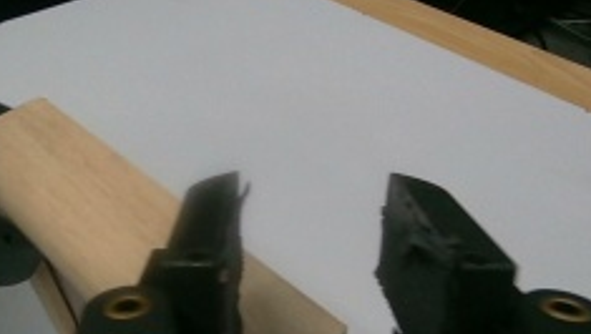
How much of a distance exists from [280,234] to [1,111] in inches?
6.06

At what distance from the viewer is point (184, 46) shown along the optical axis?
0.443 meters

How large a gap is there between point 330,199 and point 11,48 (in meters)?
0.301

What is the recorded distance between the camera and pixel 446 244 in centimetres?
7.8

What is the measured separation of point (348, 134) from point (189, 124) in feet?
0.343

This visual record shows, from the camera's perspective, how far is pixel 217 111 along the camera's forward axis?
14.72 inches

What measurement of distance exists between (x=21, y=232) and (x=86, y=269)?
0.035 metres

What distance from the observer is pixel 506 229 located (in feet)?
0.977

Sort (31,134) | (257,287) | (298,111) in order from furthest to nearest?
(298,111), (31,134), (257,287)

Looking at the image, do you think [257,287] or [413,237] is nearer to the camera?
[413,237]

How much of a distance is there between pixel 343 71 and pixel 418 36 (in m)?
0.126

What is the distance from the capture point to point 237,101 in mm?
383

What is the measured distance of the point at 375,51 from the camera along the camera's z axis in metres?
0.445

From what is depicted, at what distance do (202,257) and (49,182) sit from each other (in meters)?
0.090

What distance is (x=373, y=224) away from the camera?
29.7 centimetres

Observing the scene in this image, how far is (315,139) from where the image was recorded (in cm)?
35.4

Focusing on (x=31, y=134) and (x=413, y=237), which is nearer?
(x=413, y=237)

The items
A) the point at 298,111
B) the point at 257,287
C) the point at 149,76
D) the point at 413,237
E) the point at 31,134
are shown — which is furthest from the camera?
the point at 149,76

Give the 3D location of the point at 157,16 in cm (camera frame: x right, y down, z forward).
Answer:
(-12.3, -13.3, 48.4)

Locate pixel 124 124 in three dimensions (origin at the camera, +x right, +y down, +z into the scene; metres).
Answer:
(-0.114, -0.028, 0.360)

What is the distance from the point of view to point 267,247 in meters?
0.281

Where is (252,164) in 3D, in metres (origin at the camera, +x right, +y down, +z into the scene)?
(-0.026, -0.001, 0.333)

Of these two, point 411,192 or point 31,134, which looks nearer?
point 411,192
